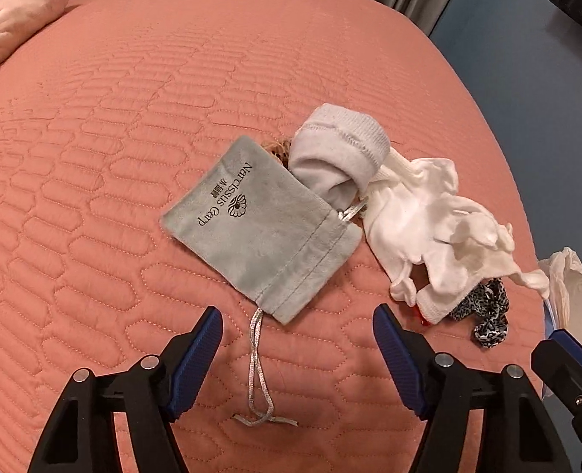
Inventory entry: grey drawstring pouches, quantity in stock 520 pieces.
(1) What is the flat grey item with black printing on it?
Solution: It is a small fabric drawstring pouch.
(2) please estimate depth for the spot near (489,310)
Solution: Approx. 15.9 cm.
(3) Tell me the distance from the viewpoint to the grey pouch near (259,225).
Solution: Approx. 14.4 cm.
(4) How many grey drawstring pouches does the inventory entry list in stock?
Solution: The entry lists 520 pieces in stock.
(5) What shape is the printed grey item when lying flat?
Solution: It is roughly rectangular.
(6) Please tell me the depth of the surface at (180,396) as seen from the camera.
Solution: Approx. 6.2 cm.
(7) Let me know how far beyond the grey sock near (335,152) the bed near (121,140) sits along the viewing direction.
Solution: Approx. 4.0 cm.
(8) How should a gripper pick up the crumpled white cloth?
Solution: Pinch a raised fold gently.
